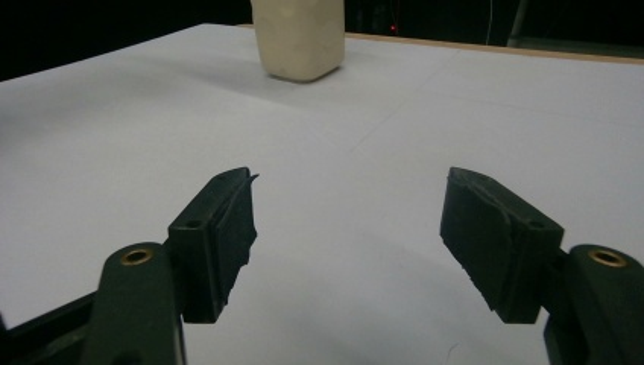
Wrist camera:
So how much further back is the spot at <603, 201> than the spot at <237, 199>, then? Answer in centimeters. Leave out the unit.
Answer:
10.1
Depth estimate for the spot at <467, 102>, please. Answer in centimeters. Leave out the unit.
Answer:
29.7
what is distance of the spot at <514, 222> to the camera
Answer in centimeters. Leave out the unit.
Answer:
7.3
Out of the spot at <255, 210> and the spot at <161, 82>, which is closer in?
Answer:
spot at <255, 210>
